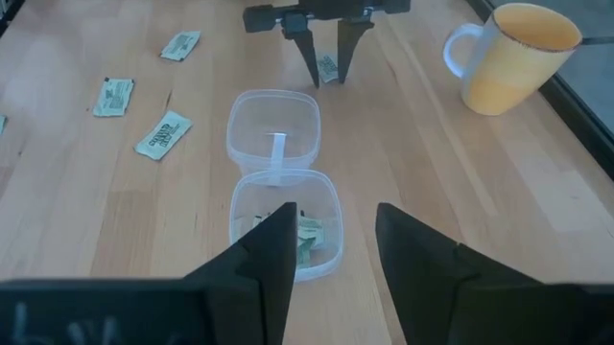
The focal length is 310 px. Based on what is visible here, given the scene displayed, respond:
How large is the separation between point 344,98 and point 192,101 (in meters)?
0.191

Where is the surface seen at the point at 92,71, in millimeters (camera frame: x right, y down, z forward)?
(-280, -132, 398)

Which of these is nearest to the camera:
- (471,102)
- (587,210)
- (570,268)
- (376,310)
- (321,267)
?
(321,267)

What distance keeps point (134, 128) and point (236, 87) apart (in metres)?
0.130

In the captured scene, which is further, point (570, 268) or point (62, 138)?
point (62, 138)

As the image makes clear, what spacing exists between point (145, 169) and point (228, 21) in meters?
0.290

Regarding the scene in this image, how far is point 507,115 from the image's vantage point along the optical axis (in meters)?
0.395

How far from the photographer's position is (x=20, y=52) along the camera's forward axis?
41.2cm

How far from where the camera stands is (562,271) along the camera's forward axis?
0.919 feet

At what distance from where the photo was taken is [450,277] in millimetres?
61

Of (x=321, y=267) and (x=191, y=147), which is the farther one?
(x=191, y=147)

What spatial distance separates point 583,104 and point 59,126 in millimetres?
632

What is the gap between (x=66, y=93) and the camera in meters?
0.373

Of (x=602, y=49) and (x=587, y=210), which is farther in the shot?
(x=602, y=49)

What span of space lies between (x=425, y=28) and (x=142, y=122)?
1.473 ft

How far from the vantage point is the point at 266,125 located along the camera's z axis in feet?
1.163

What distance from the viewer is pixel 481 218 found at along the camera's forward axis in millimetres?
308

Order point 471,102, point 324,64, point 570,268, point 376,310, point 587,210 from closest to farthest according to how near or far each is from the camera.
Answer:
point 376,310 → point 570,268 → point 587,210 → point 471,102 → point 324,64

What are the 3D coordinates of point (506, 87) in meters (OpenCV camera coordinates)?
(0.225, -0.095, 0.344)

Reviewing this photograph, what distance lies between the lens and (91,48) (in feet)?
1.397

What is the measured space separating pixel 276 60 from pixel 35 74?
1.018 feet

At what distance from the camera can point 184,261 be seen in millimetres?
265

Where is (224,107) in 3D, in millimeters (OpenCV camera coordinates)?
(-100, -78, 374)
